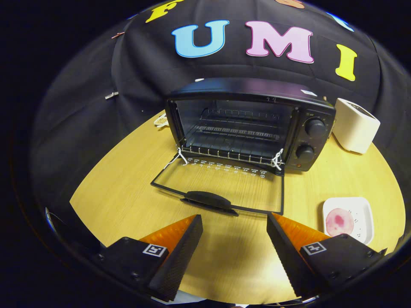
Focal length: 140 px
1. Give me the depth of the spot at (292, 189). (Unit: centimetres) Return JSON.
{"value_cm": 25.2}
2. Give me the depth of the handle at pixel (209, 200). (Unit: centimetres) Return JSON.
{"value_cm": 23.3}
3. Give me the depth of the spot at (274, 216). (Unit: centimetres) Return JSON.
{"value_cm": 11.8}
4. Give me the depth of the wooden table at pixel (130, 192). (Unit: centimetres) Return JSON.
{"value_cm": 33.2}
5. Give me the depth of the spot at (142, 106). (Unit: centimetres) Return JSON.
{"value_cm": 80.7}
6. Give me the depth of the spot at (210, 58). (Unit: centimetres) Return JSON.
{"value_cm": 58.0}
